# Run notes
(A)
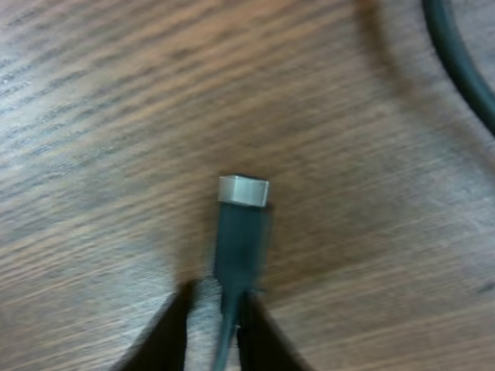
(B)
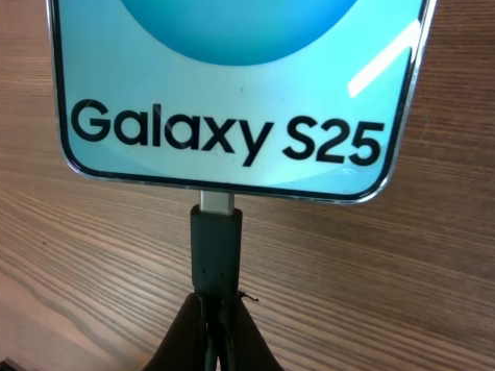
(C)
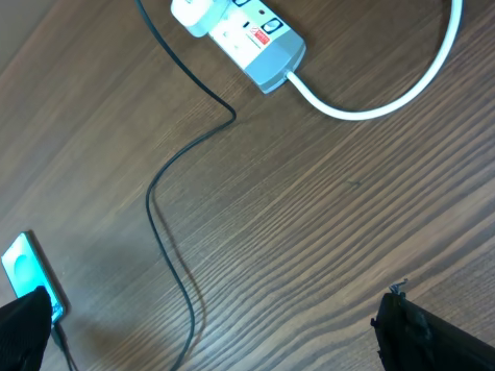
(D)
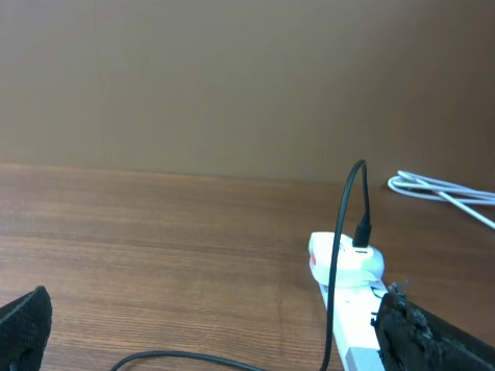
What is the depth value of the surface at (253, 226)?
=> 492 millimetres
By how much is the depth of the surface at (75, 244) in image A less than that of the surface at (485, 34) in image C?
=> 231 millimetres
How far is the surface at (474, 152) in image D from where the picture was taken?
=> 650 millimetres
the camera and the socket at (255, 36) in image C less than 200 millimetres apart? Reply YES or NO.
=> NO
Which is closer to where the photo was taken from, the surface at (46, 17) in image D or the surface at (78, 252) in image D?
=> The surface at (78, 252) in image D
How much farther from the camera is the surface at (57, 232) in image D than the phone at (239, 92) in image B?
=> 363 millimetres
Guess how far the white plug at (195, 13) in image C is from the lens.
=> 364 millimetres
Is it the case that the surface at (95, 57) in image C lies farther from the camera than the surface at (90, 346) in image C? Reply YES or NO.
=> YES
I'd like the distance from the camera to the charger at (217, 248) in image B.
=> 82 millimetres
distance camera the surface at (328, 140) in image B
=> 65 millimetres
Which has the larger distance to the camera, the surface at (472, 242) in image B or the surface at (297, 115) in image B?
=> The surface at (472, 242) in image B
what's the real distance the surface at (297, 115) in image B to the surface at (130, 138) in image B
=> 34 millimetres
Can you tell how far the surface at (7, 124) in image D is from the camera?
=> 574 millimetres
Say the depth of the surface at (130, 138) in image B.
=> 68 millimetres
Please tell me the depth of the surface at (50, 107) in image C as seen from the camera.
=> 504 millimetres
